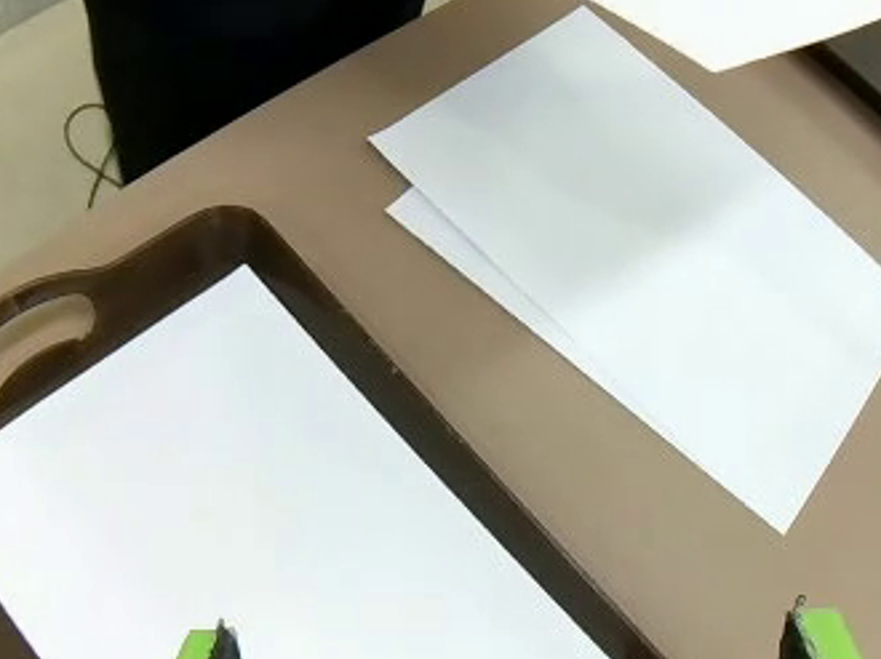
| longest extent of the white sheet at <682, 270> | 12.9 inches |
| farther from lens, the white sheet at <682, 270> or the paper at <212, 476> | the white sheet |
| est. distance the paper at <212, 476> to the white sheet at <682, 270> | 11.9 inches |
